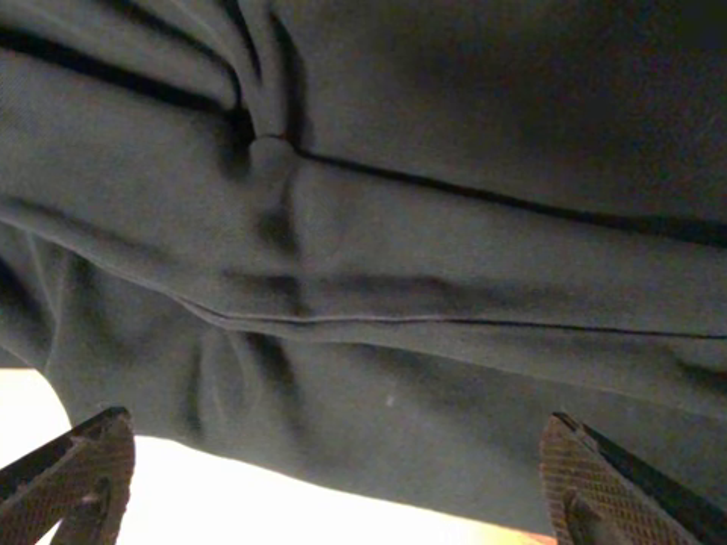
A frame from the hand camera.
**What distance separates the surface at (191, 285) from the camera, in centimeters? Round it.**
Roughly 17 centimeters from the viewpoint.

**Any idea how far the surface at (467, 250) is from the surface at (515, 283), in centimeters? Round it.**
Close to 2 centimeters.

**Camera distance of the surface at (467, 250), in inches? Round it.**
It's about 7 inches away.

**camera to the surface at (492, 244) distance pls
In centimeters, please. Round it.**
I'd say 18 centimeters.

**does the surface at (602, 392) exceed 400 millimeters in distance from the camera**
No.

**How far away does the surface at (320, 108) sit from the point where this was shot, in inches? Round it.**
I'd estimate 7 inches.

